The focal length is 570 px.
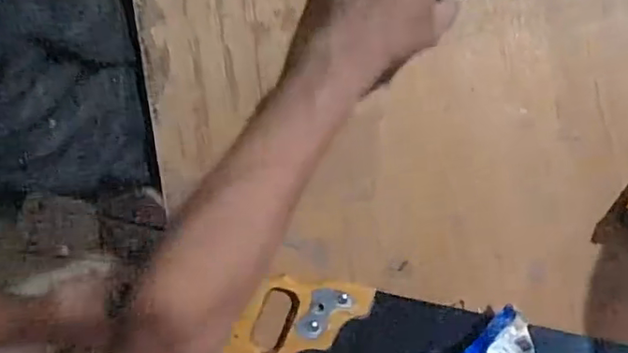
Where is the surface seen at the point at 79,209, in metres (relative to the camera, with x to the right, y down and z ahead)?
(-0.233, 0.033, 0.584)

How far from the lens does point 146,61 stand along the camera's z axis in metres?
0.562

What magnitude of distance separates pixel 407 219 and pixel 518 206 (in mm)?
107

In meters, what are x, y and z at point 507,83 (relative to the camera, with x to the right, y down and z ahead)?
(0.181, -0.086, 0.529)

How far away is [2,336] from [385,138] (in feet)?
1.297

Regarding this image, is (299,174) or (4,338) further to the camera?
(4,338)

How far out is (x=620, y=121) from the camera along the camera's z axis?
51.9 centimetres

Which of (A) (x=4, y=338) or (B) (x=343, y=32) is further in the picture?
(A) (x=4, y=338)

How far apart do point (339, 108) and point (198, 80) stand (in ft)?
0.669

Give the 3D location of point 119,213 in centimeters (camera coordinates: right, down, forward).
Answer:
(-20.9, 4.0, 63.0)

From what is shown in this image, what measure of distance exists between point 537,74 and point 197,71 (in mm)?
317

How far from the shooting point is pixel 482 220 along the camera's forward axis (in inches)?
21.57

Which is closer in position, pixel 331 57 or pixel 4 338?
pixel 331 57

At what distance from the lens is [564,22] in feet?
1.694

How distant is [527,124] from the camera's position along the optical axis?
20.95 inches

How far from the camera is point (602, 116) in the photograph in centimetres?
52.1

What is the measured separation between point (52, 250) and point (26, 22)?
8.61 inches

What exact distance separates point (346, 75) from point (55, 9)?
27.0 cm

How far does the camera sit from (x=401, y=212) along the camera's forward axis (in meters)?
0.555

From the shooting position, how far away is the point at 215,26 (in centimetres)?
54.6

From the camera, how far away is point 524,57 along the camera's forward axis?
0.524 m
